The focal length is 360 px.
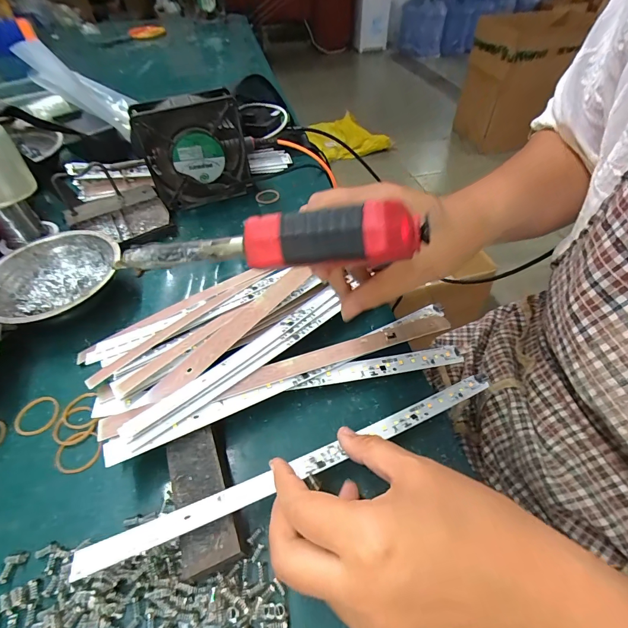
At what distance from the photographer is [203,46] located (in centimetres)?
112.1

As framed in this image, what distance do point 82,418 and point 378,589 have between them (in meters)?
0.25

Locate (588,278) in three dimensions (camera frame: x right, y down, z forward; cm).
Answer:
(16.6, -2.1, 21.5)

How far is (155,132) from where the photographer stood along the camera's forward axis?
0.41 m

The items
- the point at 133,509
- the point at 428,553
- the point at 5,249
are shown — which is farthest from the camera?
the point at 5,249

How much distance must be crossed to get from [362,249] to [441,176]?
202.3 centimetres

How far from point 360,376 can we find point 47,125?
0.52m

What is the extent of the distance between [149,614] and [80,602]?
0.04 metres

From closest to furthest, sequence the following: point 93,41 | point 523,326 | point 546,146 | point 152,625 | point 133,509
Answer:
1. point 152,625
2. point 133,509
3. point 546,146
4. point 523,326
5. point 93,41

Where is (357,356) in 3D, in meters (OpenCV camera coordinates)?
(0.035, 0.035, 0.291)

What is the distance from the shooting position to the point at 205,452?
0.24 m

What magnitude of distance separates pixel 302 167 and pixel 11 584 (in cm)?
49.7

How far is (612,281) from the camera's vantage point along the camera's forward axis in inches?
8.01

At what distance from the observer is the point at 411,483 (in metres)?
0.18

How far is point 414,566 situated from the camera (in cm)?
14.9

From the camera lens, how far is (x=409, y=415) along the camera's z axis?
0.26 metres

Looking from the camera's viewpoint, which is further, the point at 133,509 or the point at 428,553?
the point at 133,509

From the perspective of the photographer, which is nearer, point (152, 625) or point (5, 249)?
point (152, 625)

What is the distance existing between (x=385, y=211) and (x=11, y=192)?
0.44 m

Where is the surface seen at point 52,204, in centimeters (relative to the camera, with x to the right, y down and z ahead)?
(-37.3, -15.6, 50.8)

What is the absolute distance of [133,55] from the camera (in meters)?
1.19

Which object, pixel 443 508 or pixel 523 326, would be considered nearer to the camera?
pixel 443 508

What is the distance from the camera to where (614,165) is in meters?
0.22
